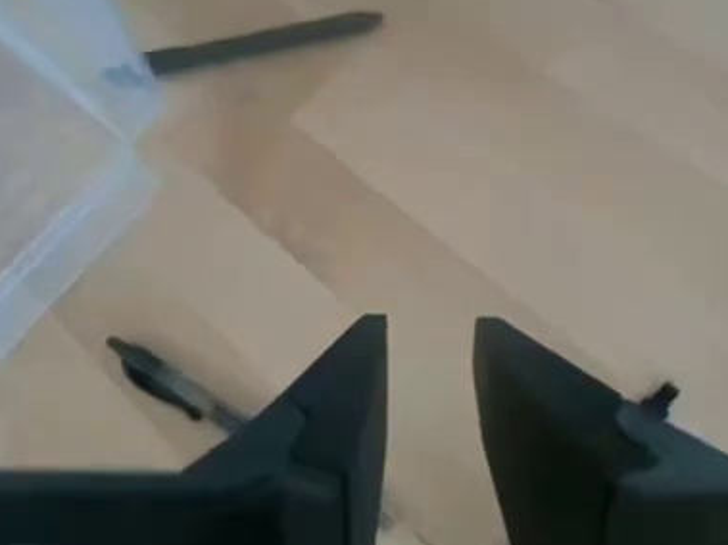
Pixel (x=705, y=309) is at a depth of 0.250 meters.
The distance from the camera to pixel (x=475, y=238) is 0.271 meters.
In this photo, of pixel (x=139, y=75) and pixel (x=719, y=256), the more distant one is pixel (x=139, y=75).
